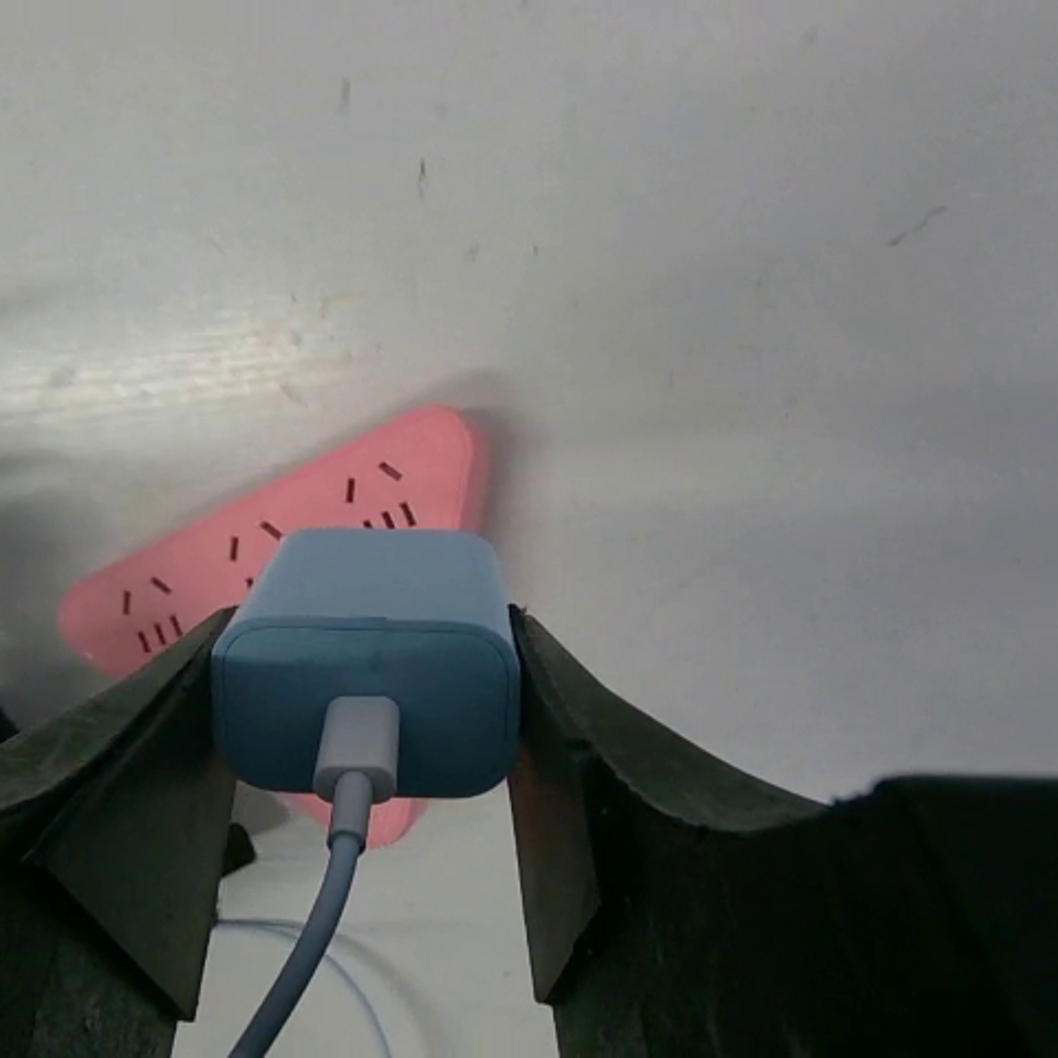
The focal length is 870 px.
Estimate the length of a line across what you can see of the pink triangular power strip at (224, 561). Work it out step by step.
Physical size ≈ 15.0 cm
Edges: (62, 629), (487, 453)
Size in pixels = sqrt((487 - 62)^2 + (629 - 453)^2) = 460 px
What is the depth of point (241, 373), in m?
0.295
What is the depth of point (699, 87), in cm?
26.0
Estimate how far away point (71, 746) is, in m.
0.087
